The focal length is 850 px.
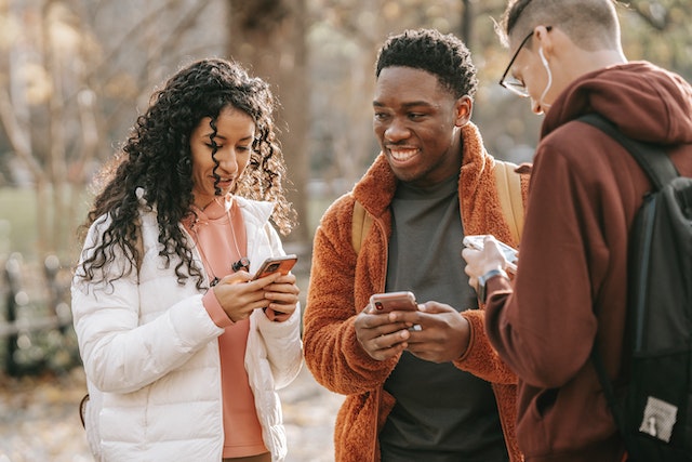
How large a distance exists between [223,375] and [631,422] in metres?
1.42

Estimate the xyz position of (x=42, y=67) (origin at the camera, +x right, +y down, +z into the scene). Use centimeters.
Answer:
(-475, -256, 1324)

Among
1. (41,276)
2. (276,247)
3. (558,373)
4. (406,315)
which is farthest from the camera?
(41,276)

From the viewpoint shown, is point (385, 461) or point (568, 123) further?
point (385, 461)

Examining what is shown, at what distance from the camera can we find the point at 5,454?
6.77m

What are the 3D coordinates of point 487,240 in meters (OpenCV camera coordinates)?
(0.39, 0.03, 2.33)

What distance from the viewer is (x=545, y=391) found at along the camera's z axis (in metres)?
2.11

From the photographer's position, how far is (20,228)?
2827cm

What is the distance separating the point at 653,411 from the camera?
6.29ft

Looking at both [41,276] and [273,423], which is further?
[41,276]

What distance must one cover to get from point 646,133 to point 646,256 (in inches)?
11.3

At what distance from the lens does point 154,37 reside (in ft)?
46.2

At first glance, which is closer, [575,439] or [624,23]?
[575,439]

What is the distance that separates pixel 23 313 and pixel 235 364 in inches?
284

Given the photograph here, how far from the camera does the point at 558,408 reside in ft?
6.71

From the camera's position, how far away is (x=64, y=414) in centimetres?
800

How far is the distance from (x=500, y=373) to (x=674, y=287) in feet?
2.73

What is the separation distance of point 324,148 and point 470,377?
106 ft

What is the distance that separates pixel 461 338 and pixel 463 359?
0.28 feet

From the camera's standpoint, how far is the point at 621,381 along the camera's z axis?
6.64 feet

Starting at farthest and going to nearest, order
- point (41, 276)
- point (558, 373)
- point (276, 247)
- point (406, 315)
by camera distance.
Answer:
point (41, 276) → point (276, 247) → point (406, 315) → point (558, 373)

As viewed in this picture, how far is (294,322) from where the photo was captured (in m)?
2.97

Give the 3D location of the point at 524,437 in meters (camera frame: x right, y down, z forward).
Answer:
(0.45, 0.51, 2.11)
